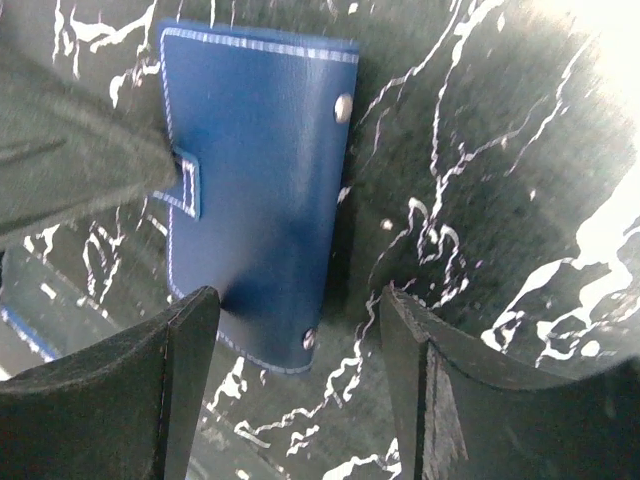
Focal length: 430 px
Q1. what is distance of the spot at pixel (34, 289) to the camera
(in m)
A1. 0.252

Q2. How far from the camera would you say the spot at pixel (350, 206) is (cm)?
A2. 14.8

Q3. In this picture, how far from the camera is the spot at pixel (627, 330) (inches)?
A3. 4.9

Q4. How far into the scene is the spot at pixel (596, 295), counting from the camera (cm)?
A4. 12.4

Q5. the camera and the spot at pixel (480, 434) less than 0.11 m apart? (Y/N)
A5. Y.

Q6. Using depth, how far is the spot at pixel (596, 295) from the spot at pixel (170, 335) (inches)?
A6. 4.6

